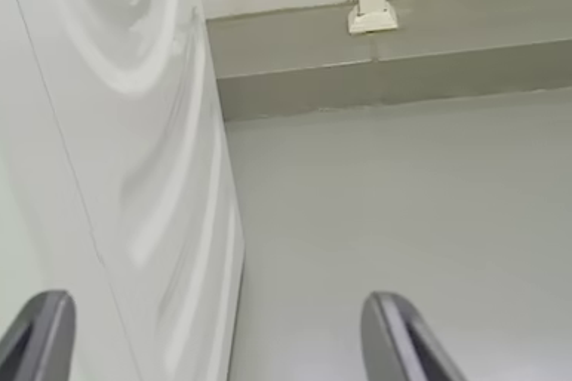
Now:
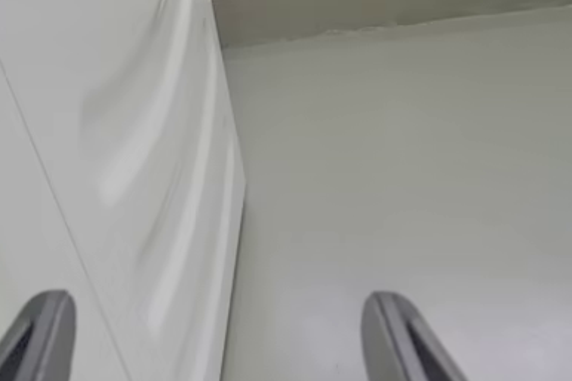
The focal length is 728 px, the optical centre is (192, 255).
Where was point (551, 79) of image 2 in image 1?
[520, 157]
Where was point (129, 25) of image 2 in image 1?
[155, 120]
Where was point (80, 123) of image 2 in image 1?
[120, 202]
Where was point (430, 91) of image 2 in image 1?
[412, 165]
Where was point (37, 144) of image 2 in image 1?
[91, 220]
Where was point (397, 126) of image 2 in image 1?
[382, 197]
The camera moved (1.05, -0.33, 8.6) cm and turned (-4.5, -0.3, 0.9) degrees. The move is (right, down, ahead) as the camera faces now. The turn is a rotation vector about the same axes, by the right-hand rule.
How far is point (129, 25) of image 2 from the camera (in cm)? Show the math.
In image 1: (155, 120)
Lens distortion: small
Corrected for the turn = (155, 120) rotated by (4.5, 0.3, -0.9) degrees = (156, 60)
Shift in y = 60 - 25 = 35 px
Pixels from centre = 60 - 255 = -195 px
Depth = (focal length · move down - pixels from centre · move ahead) / shift = (728 · (-0.33) - (-195) · 8.6) / 35 = (-240.24 - (-1677)) / 35 = 1436.76 / 35 = 41.1 cm
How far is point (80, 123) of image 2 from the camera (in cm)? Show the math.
In image 1: (120, 202)
Lens distortion: small
Corrected for the turn = (120, 202) rotated by (4.5, 0.3, -0.9) degrees = (122, 145)
Shift in x = 122 - 80 = 42 px
Pixels from centre = 122 - 192 = -70 px
Depth = (focal length · move right - pixels from centre · move ahead) / shift = (728 · 1.05 - (-70) · 8.6) / 42 = (764.4 - (-602)) / 42 = 1366.4 / 42 = 32.5 cm
